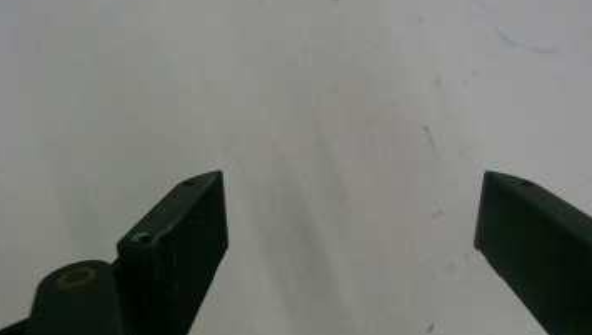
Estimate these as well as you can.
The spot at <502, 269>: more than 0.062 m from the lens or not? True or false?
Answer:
true
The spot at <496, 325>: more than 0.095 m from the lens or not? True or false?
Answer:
true
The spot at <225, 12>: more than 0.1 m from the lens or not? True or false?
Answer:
true
